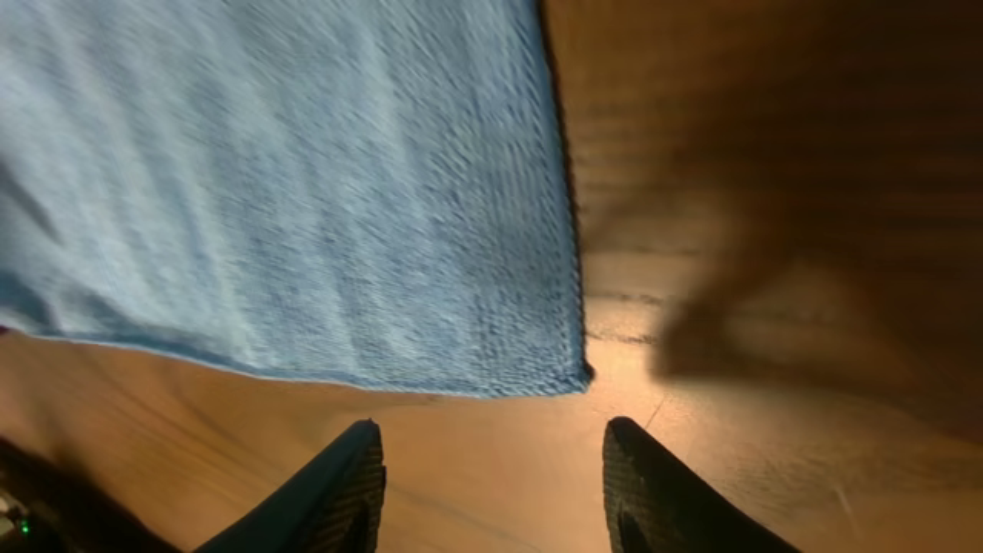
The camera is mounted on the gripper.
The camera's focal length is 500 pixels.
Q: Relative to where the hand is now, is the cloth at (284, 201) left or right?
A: left
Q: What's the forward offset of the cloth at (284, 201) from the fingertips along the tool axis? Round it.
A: 6 centimeters
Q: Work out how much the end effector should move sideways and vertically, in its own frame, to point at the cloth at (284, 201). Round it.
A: 6 centimeters left, 3 centimeters up
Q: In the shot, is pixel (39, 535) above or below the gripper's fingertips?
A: below
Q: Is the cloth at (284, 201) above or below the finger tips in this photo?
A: above
